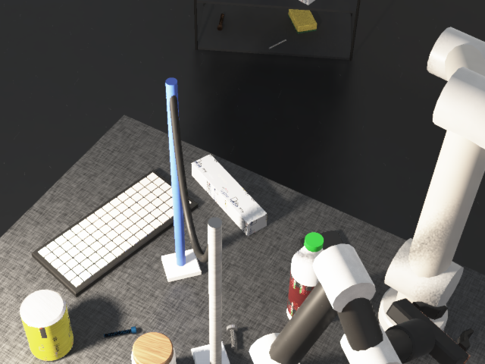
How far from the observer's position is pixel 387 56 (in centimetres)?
299.5

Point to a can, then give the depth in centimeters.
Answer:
[47, 324], 141.2 centimeters

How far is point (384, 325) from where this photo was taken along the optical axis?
1.529 m

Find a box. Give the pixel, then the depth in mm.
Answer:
(229,195), 1699 mm

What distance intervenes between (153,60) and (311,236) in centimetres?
166.6

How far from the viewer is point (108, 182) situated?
5.796 feet

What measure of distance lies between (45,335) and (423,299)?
61.4 centimetres

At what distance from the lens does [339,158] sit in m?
2.667

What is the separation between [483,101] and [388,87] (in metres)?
1.720

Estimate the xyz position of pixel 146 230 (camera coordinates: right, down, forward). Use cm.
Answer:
(-18.0, 9.1, 166.4)

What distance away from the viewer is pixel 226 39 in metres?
3.027

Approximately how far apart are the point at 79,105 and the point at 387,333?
178.0cm

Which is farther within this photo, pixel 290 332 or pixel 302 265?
pixel 302 265

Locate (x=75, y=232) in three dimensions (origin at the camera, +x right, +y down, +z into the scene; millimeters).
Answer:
(-313, 94, 1657)

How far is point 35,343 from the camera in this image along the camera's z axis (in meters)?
1.451

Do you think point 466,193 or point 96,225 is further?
point 96,225

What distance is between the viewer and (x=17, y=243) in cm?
165.9

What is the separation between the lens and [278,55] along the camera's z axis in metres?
2.986

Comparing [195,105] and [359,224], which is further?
[195,105]
